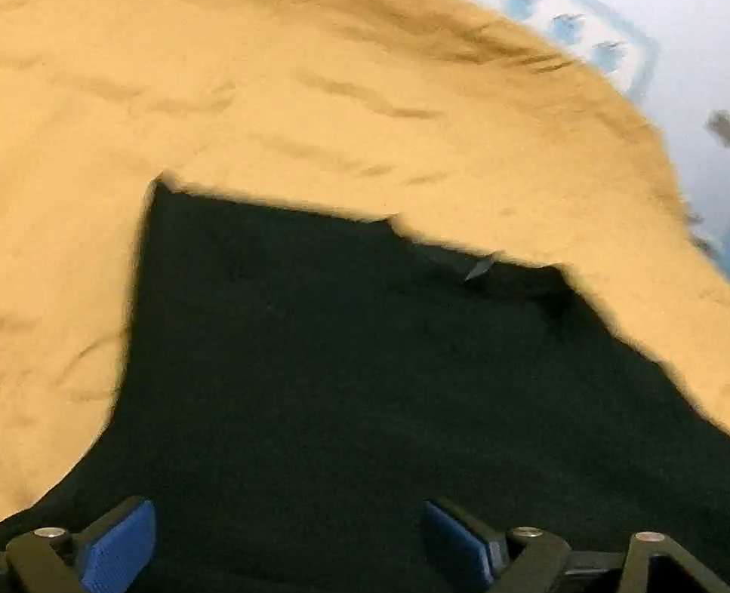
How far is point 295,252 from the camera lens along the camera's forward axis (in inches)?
13.91

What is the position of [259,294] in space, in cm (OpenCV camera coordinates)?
(-5.8, -0.1, 31.3)

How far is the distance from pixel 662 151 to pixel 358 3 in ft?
3.305

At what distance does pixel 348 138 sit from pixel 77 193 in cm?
36.6

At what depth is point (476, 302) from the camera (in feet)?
1.354

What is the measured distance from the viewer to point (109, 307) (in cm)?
28.2

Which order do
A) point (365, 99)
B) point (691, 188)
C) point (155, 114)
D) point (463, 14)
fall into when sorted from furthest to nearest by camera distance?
point (691, 188)
point (463, 14)
point (365, 99)
point (155, 114)

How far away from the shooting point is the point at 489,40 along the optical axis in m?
1.383

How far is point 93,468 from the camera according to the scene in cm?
19.3

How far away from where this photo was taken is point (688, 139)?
1.893 meters

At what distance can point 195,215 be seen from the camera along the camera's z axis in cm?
33.0

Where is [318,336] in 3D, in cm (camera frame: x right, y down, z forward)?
(-2.5, 2.2, 31.1)

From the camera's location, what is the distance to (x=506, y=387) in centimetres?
35.6

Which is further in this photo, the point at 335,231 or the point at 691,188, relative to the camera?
the point at 691,188

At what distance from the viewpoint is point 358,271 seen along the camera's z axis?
1.207 feet

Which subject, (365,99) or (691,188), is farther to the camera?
(691,188)

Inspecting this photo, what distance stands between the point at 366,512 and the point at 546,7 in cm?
183.7

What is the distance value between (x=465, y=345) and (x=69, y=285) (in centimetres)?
24.4

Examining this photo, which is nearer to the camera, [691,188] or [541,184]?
[541,184]

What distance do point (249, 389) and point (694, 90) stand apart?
216.6 centimetres

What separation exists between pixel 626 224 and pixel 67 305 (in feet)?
3.091

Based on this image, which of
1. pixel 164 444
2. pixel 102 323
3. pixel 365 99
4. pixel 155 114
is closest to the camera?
pixel 164 444

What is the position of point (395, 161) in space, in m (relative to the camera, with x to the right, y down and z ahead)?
(0.037, -0.156, 0.647)
